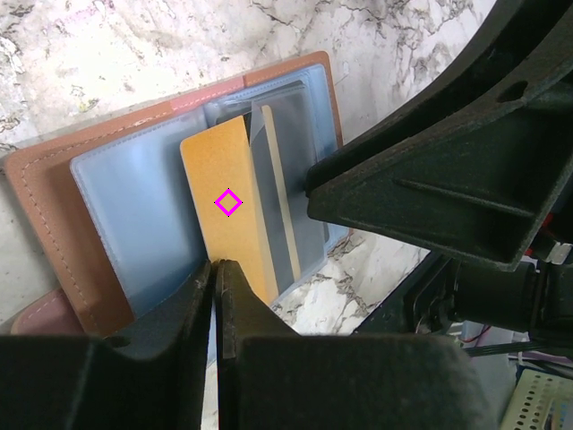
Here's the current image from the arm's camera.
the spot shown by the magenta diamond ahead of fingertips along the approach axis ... 2 centimeters
